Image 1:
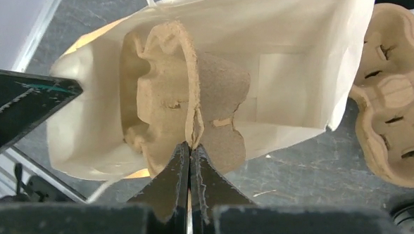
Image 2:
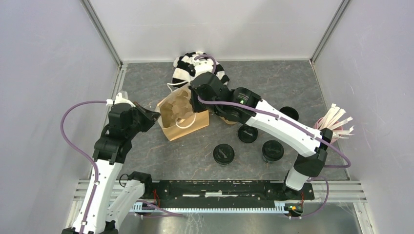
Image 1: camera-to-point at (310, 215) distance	3.4 cm
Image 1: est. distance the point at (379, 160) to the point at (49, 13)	59.8 cm
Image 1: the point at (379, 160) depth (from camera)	35.2 cm
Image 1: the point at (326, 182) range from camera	43.0 cm
